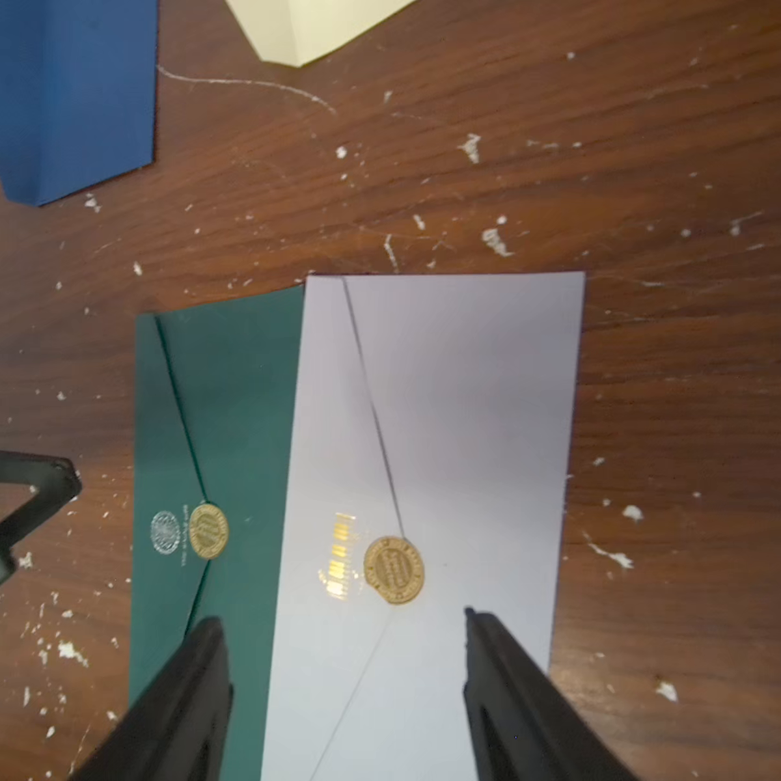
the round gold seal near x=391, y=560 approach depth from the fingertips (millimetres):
75
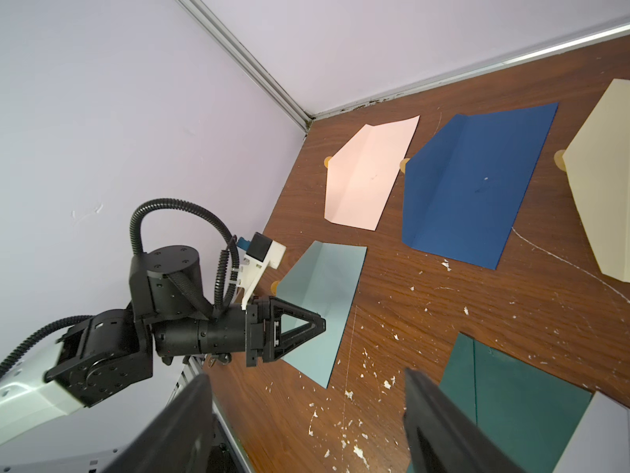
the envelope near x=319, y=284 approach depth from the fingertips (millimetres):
365
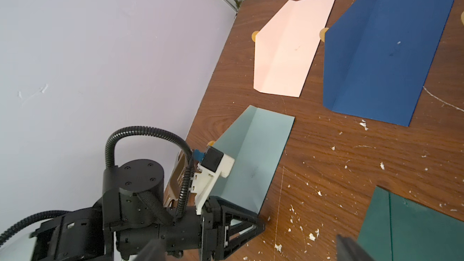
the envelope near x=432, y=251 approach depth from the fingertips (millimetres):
105
